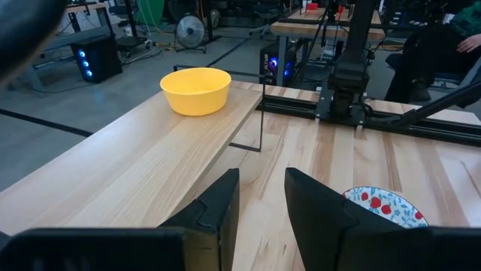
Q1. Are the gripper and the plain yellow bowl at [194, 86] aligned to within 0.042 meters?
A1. no

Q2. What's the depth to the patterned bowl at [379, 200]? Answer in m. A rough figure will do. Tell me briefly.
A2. About 0.39 meters from the camera.

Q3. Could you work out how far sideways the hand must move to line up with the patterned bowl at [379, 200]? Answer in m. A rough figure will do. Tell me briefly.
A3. Approximately 0.21 meters right.

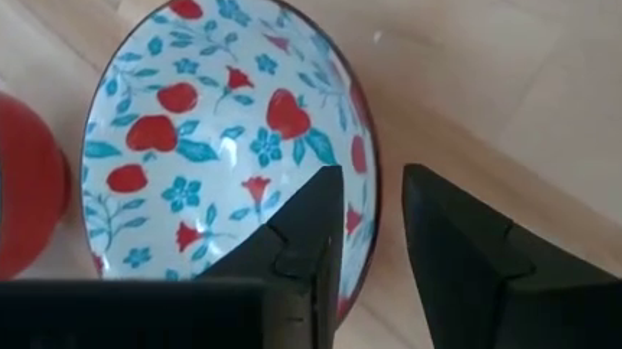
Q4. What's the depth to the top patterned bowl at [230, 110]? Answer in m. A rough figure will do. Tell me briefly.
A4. About 0.19 meters from the camera.

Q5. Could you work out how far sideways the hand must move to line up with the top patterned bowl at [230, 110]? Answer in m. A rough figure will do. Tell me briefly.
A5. Approximately 0.05 meters left.

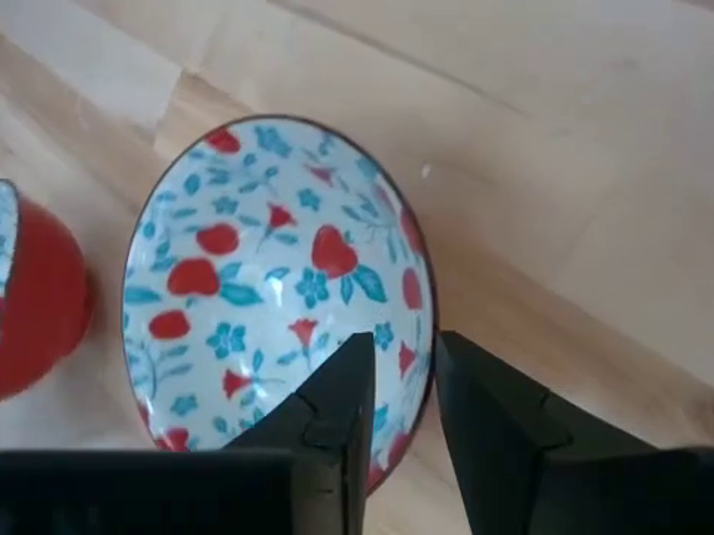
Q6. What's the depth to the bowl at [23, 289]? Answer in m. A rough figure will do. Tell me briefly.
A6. About 0.21 meters from the camera.

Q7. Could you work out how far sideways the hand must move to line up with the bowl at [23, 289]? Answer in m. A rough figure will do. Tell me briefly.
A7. Approximately 0.16 meters left.

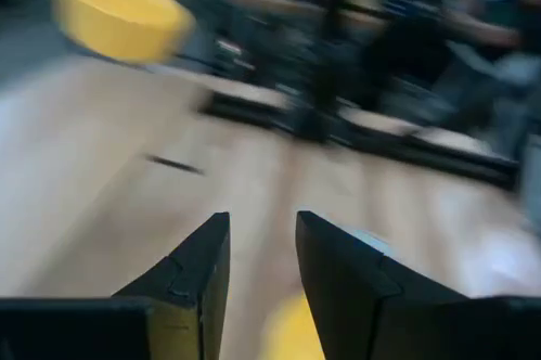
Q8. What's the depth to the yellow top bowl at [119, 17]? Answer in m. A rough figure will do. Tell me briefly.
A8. About 0.31 meters from the camera.

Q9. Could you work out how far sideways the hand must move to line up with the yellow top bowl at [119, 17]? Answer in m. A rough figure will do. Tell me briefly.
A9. Approximately 0.11 meters left.

